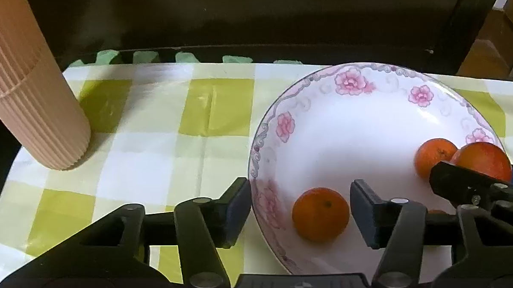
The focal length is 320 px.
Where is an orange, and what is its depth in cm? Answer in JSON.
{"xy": [321, 212], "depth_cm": 17.4}
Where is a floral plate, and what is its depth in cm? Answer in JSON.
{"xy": [349, 121], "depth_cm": 24.1}
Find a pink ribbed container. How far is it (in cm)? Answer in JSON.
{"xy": [31, 110], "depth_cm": 14.7}
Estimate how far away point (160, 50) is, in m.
0.294
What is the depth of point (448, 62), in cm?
35.4
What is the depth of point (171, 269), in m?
0.171
